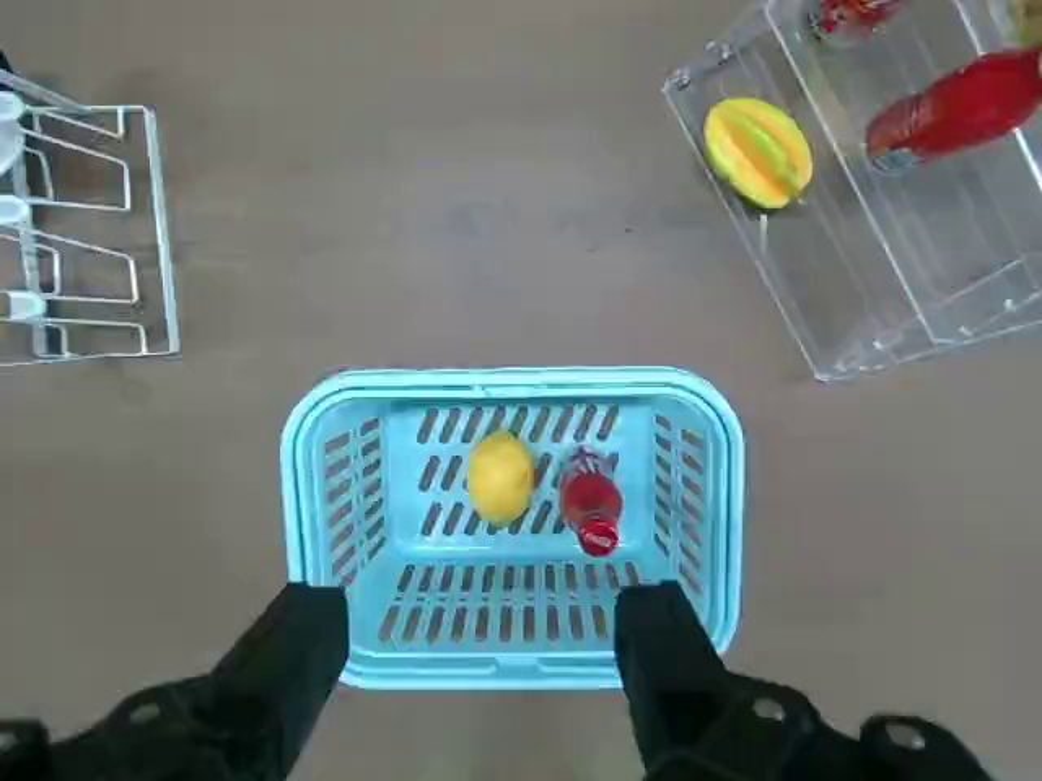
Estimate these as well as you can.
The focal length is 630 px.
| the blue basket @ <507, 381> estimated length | 0.324 metres. |
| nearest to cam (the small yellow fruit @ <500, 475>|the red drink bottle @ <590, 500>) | The red drink bottle. |
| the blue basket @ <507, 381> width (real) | 0.231 metres. |
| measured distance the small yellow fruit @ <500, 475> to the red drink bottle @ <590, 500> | 0.115 metres. |
